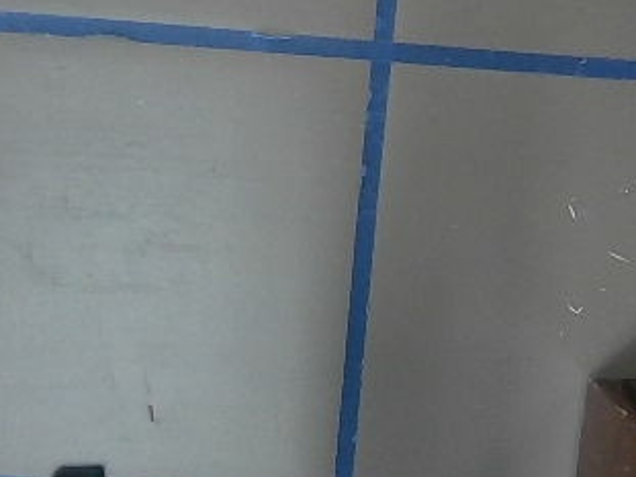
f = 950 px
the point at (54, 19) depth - 46.3 cm
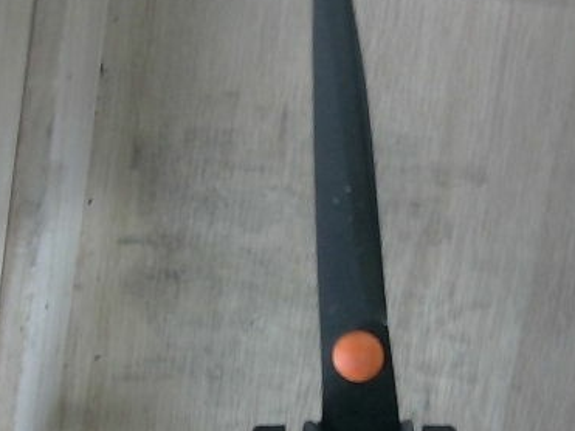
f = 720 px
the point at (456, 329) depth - 24.0 cm
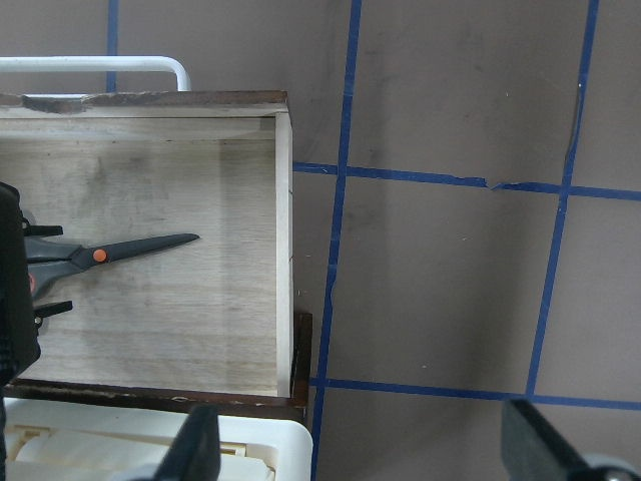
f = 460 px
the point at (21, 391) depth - 30.3 cm
